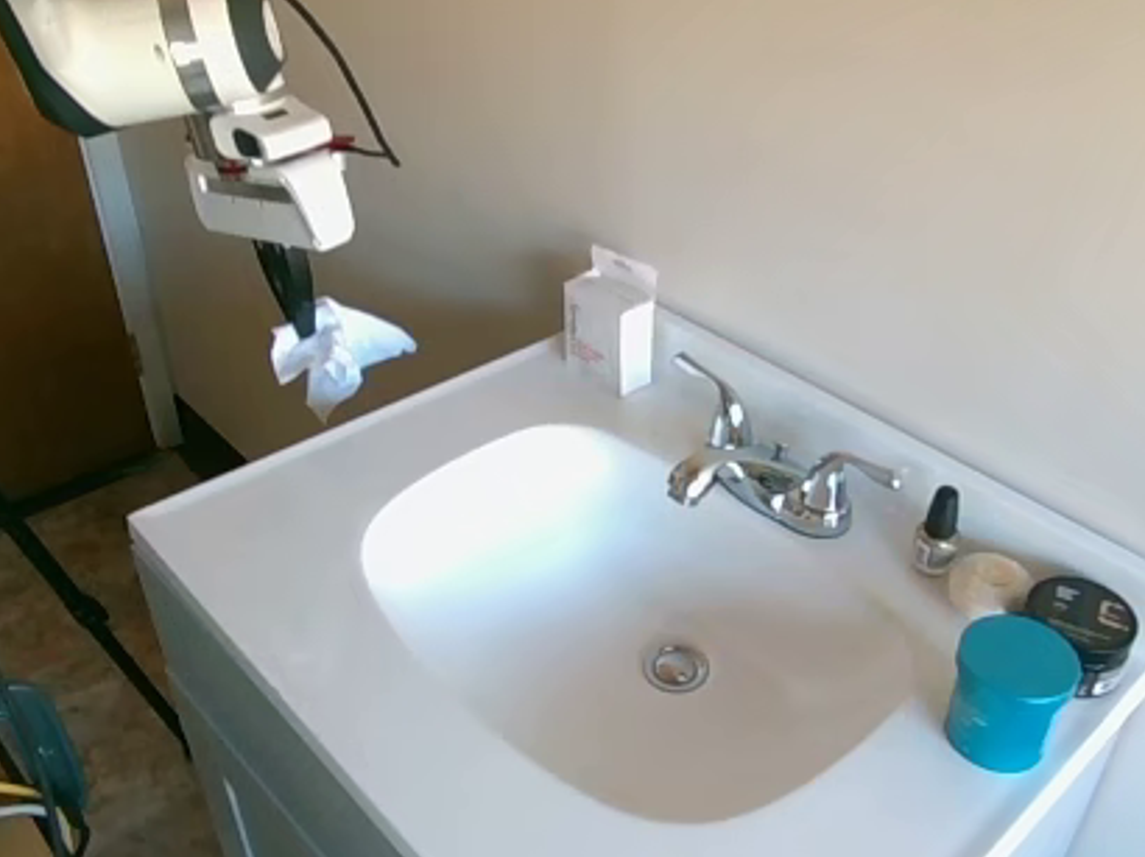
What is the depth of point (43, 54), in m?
0.720
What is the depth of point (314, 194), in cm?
87.7
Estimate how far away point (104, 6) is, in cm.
75.5
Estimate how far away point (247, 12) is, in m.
0.776
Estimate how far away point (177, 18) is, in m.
0.758
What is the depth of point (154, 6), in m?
0.760
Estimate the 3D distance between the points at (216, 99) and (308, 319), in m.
0.247
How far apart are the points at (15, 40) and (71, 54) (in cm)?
5.0
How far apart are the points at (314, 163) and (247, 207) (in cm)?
10.2
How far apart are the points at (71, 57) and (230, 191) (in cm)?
21.1
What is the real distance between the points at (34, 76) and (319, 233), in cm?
22.6
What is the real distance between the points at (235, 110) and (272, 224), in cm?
9.9
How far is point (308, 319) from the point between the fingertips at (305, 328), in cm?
1.2
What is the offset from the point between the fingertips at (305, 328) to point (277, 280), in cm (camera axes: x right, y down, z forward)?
-1.6, -4.0, -3.0
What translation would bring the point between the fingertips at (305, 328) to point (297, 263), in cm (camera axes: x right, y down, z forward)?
0.5, -5.3, -4.2
